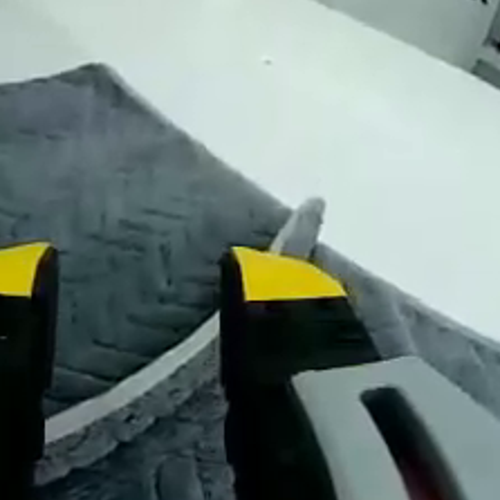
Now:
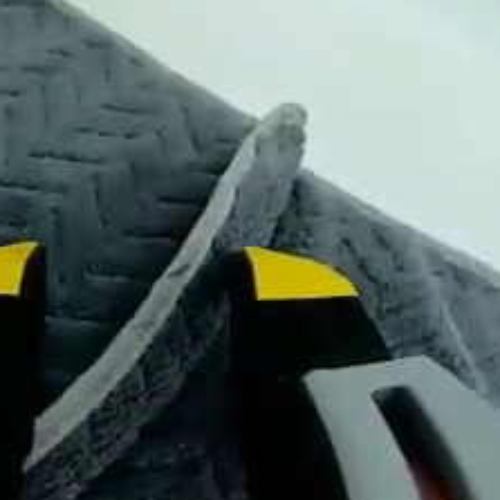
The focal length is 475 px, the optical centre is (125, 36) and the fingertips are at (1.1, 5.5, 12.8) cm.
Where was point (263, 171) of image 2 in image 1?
[292, 243]
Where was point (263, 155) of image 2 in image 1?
[293, 224]
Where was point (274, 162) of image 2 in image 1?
[300, 236]
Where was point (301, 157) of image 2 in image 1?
[318, 234]
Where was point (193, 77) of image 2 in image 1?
[246, 174]
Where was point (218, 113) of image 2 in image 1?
[266, 201]
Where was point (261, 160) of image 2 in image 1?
[291, 227]
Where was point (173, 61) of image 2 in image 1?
[232, 163]
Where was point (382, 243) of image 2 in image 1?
[367, 290]
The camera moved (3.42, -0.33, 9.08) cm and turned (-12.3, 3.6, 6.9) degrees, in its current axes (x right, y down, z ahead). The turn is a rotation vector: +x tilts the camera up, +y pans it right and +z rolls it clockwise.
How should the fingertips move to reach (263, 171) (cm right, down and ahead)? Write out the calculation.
Match in image 1: (292, 243)
Lens distortion: too large to triangulate
Depth ≈ 14.7 cm
Right of the camera ≈ 4.5 cm
Down from the camera ≈ 4.5 cm
From the fingertips = (right, down, depth) - fingertips = (4.5, 4.5, 14.7) - (1.1, 5.5, 12.8) = (3.4, -1.0, 1.9) cm
Is that point where the fingertips would close? no
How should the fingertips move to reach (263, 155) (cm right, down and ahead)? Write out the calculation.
Match in image 1: (293, 224)
Lens distortion: too large to triangulate
Depth ≈ 15.0 cm
Right of the camera ≈ 4.6 cm
Down from the camera ≈ 4.0 cm
From the fingertips = (right, down, depth) - fingertips = (4.6, 4.0, 15.0) - (1.1, 5.5, 12.8) = (3.5, -1.5, 2.2) cm
Is that point where the fingertips would close? no
